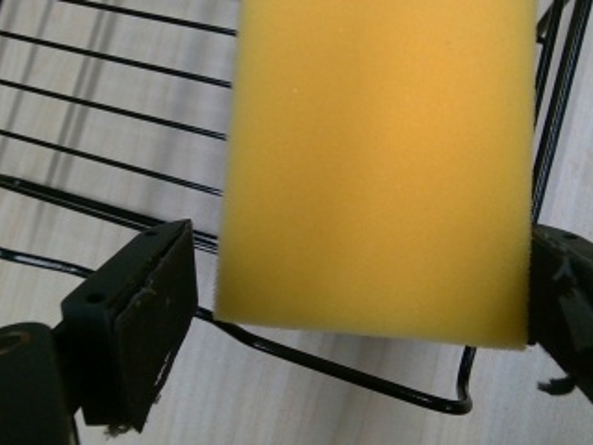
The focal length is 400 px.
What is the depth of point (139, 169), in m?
0.17
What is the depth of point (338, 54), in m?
0.09
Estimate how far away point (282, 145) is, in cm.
8.5
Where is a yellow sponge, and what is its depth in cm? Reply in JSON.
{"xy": [375, 247], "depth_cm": 8.3}
